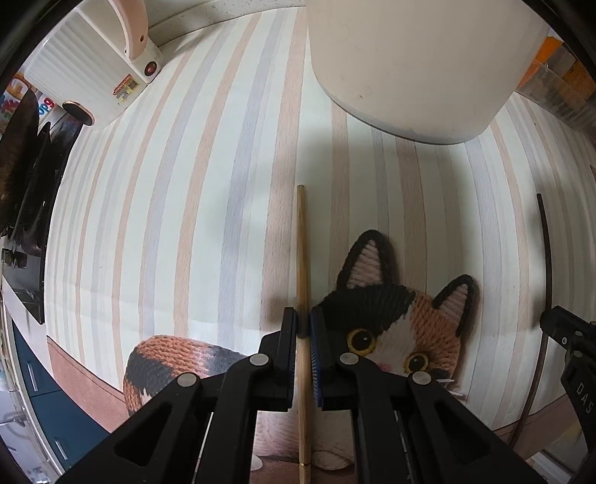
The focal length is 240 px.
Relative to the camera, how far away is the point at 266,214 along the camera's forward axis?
13.8 centimetres

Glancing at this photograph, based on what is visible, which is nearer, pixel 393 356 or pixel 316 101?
pixel 393 356

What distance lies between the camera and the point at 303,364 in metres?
0.120

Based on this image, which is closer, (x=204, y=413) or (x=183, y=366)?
(x=204, y=413)

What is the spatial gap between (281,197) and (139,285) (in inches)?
4.91

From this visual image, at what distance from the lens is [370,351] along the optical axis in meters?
0.115

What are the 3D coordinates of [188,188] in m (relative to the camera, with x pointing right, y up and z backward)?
(-0.078, 0.039, -0.151)

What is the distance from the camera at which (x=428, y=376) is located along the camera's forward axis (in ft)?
0.196

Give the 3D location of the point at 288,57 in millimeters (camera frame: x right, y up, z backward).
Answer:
(-10, 172, -166)

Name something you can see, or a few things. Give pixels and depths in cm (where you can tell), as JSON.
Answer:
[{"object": "light wooden chopstick", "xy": [302, 253], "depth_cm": 13.0}, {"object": "striped mat", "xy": [184, 222], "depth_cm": 14.7}, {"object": "white appliance", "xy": [85, 66]}, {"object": "large cream-white holder", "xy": [409, 58]}]

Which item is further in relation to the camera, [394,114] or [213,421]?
[394,114]

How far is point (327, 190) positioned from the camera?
0.136 meters

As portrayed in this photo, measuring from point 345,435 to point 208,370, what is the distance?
9.8 cm

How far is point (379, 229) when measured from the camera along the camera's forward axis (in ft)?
0.417

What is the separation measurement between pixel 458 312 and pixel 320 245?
0.095 metres

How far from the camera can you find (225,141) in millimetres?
154

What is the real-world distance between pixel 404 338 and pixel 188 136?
21.2 centimetres

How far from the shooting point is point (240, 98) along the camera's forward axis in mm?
161
